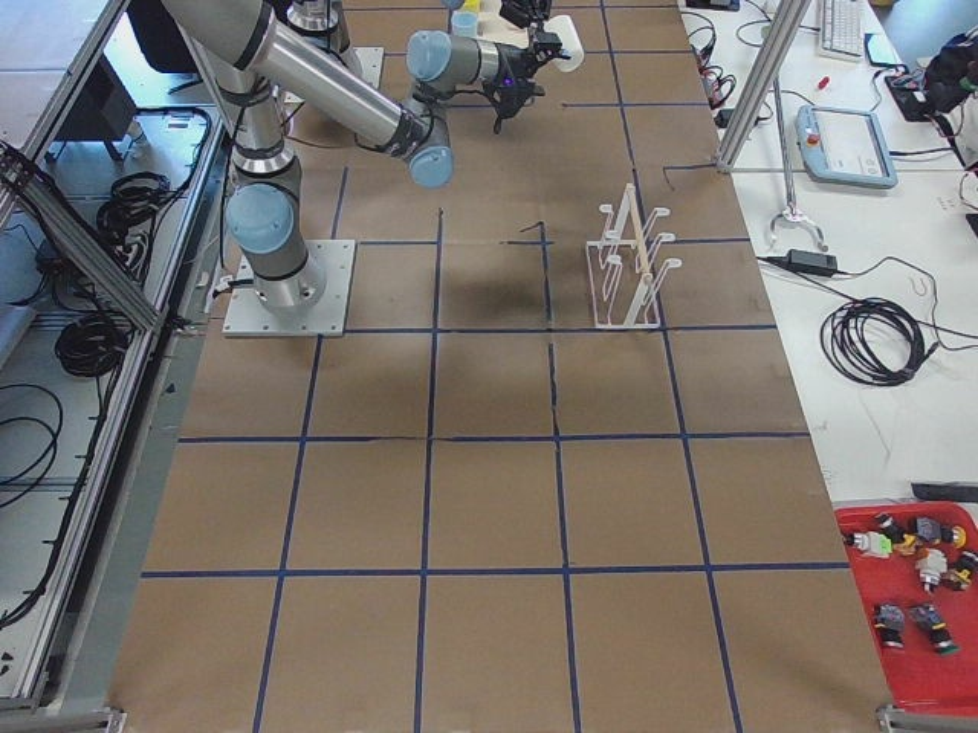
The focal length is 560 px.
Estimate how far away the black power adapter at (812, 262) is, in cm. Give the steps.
Opposite edges: (788, 258), (836, 266)
Actual size ≈ 11.4 cm
Apparent size = √((836 − 788)² + (266 − 258)²) = 49 px
Distance from the camera = focal length × actual size ÷ apparent size = 560 × 11.4 ÷ 49 = 130.3 cm
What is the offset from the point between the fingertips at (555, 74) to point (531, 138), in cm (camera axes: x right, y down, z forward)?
-2.3, -0.6, 34.5
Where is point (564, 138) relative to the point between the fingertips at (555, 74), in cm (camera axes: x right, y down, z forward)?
6.5, -0.5, 34.3
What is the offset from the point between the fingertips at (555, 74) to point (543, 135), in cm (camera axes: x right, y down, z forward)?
1.0, -1.7, 35.3
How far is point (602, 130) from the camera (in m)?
1.490
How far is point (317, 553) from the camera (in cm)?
96.2
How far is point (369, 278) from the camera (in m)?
1.253
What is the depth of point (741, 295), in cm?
121.7
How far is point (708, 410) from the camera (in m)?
1.085
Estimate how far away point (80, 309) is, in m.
1.992
